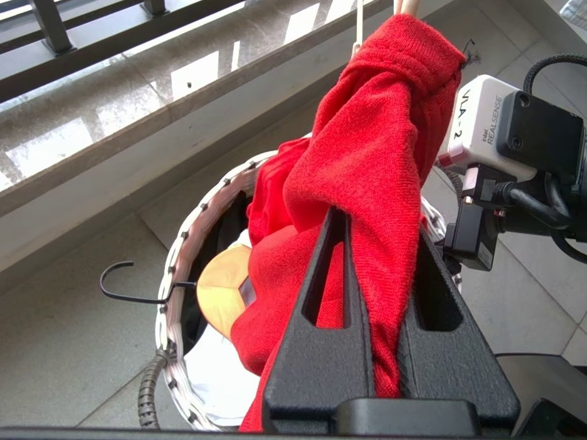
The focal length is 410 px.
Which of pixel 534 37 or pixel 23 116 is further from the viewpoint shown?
pixel 534 37

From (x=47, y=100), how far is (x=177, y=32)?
0.207 metres

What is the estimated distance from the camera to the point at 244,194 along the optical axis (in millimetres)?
529

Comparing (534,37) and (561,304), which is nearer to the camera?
(561,304)

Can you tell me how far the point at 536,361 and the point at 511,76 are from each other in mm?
985

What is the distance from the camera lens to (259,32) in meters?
0.664

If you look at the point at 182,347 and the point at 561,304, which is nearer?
the point at 182,347

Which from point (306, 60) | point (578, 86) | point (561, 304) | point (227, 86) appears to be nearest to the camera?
point (227, 86)

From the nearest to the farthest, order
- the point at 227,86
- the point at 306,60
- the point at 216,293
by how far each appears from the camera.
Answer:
1. the point at 216,293
2. the point at 227,86
3. the point at 306,60

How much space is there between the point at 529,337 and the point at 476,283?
178 millimetres

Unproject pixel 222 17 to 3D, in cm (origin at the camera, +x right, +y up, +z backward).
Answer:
(-11.0, 32.1, -65.8)

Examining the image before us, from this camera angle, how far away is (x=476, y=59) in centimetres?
119.0

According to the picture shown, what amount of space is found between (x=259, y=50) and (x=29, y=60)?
0.304m

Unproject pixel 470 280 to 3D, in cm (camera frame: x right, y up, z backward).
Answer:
(41.7, -14.4, -92.0)

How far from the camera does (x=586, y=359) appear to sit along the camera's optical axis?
0.911 metres

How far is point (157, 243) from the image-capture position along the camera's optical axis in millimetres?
795

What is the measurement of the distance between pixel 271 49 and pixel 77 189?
1.175 feet

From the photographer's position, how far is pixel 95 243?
2.537 ft

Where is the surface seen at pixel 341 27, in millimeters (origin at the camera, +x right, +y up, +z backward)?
(89, 350, -737)

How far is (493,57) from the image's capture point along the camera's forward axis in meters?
1.252

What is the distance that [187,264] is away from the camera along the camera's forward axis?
48.3 centimetres

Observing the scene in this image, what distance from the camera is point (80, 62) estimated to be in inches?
20.82

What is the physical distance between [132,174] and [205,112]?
0.533 feet
